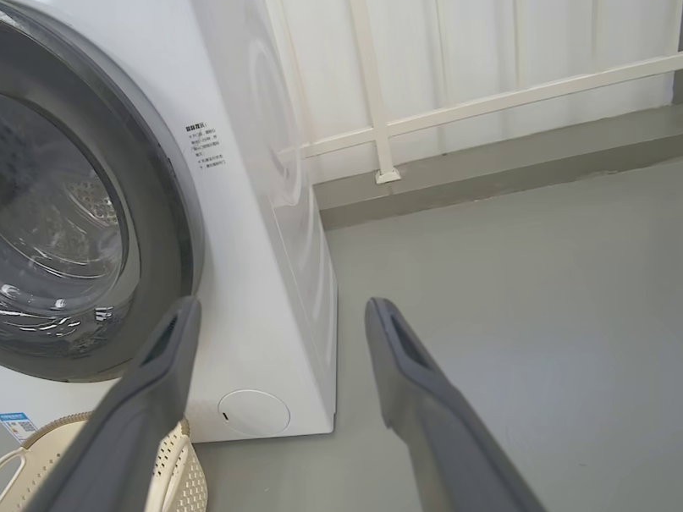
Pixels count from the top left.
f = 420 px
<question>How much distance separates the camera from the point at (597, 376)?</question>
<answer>654 millimeters.</answer>
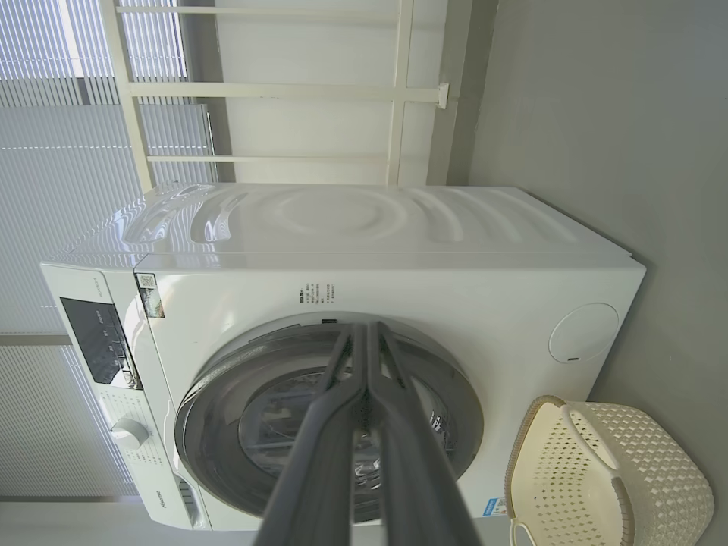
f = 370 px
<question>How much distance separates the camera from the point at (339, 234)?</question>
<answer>572 millimeters.</answer>
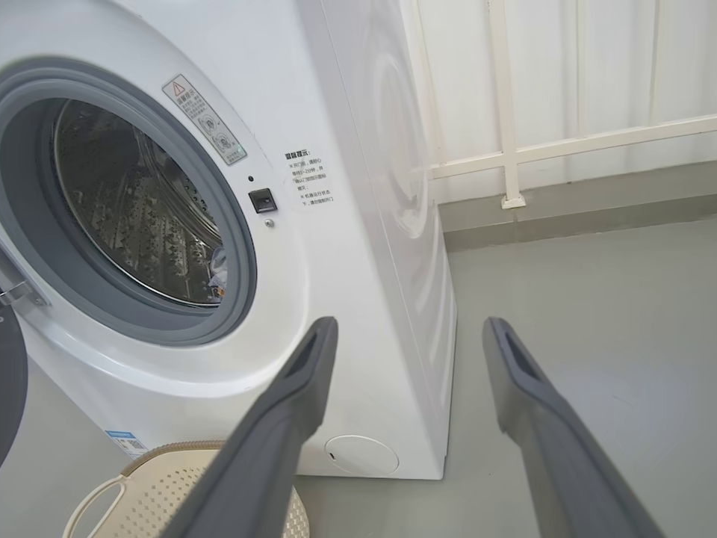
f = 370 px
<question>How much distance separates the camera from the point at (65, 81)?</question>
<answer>348 millimeters.</answer>
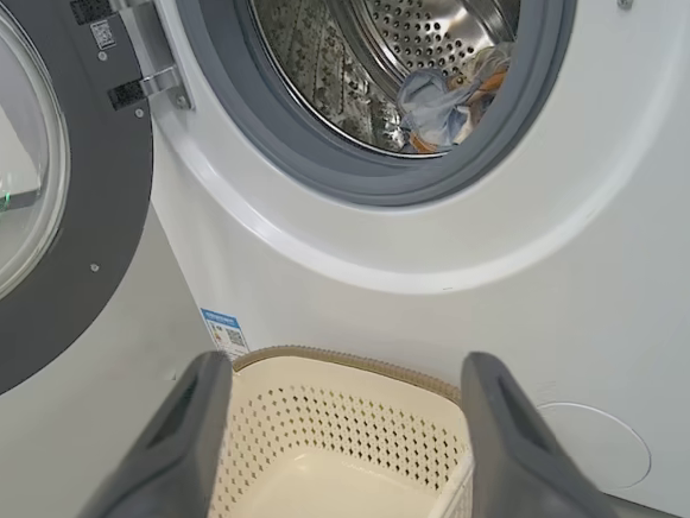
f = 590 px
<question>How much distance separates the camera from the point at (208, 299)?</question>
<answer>729 millimeters.</answer>
